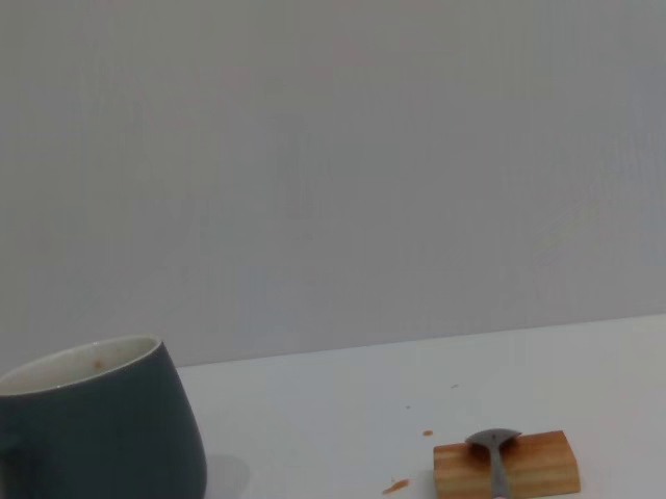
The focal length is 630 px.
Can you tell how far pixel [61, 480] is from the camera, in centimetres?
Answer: roughly 26.5 cm
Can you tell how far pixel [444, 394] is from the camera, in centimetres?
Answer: roughly 41.2 cm
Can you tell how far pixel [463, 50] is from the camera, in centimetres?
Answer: roughly 47.9 cm
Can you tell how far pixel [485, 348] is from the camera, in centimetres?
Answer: roughly 48.7 cm
